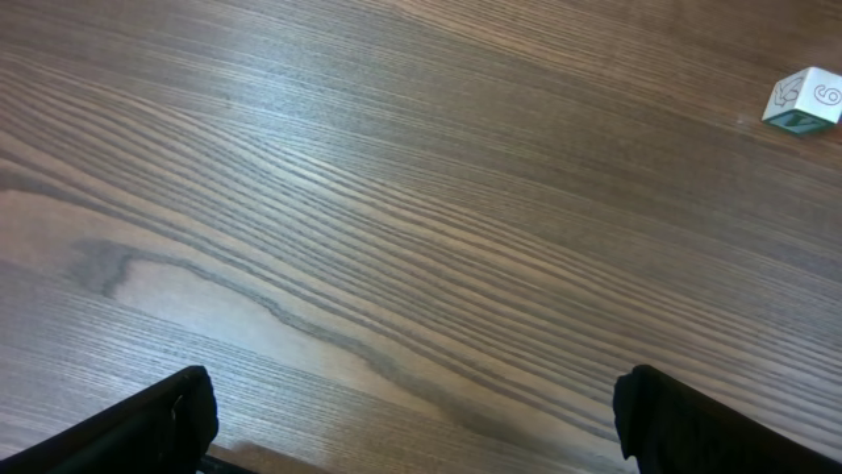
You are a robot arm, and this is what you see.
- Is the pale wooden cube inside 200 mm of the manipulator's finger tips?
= no
